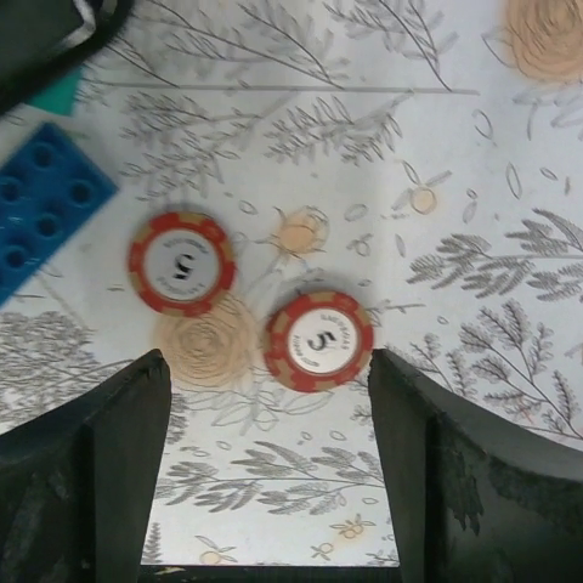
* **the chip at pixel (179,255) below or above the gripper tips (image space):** above
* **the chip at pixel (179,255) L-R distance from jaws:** left 3.3 centimetres
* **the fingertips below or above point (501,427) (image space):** above
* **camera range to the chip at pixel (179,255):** 19.2 centimetres
